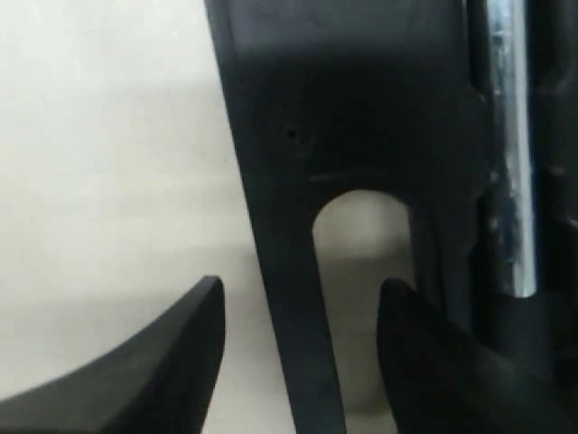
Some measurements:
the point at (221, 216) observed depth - 13cm
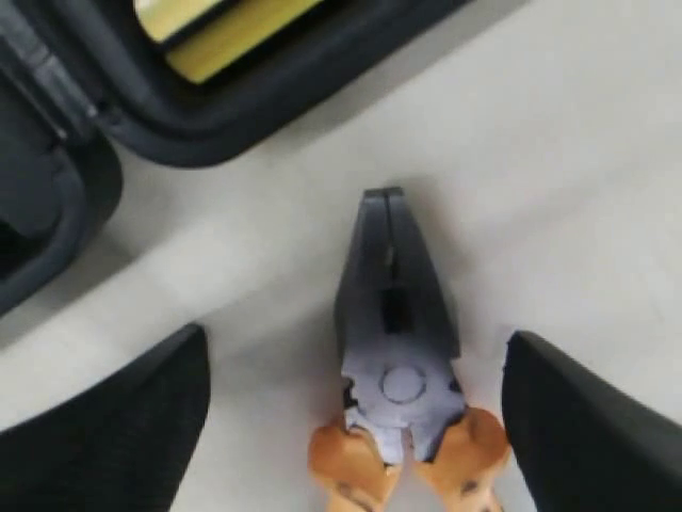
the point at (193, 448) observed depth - 11cm
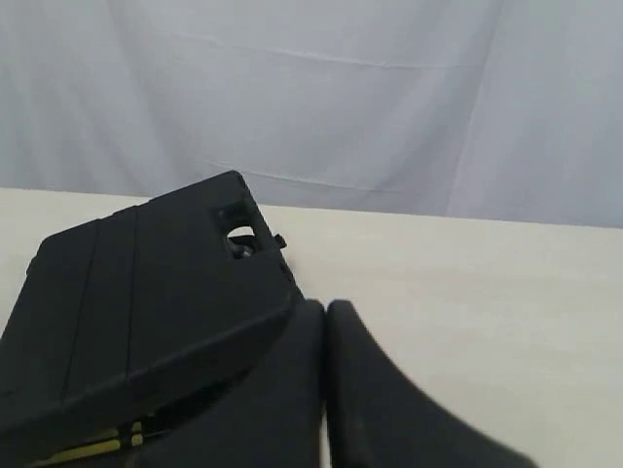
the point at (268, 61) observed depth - 74cm
